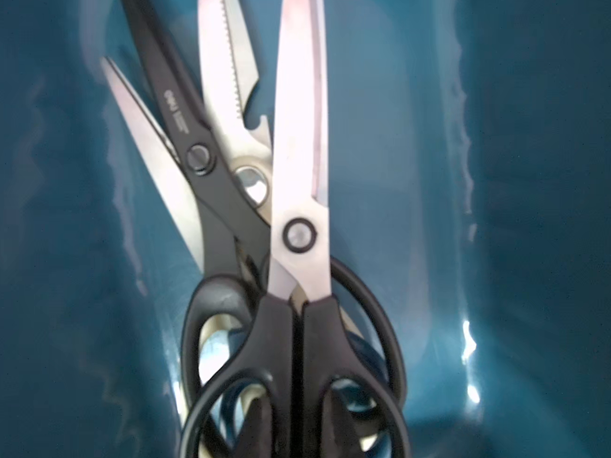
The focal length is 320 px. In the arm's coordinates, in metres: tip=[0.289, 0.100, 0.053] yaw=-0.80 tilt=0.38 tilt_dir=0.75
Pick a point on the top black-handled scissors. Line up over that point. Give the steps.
Top black-handled scissors: at (299, 159)
Where the gripper would land: (286, 416)
Error right in the picture ≈ 0.003 m
Error up in the picture ≈ 0.071 m
Picture right, in the arm's axes = (cos(yaw), sin(yaw)) = (cos(-0.80), sin(-0.80)) = (0.697, -0.717)
Picture up, in the arm's axes = (-sin(yaw), cos(yaw)) = (0.717, 0.697)
Move = error right × picture right + error up × picture up = 0.003 × (0.697, -0.717) + 0.071 × (0.717, 0.697) = (0.053, 0.047) m
Goal = tip + move = (0.289, 0.100) + (0.053, 0.047) = (0.342, 0.147) m
Length of the move = √(0.053² + 0.047²) = 0.071 m
Already lined up (within 0.02 m)? 0.071 ≥ 0.02, so no
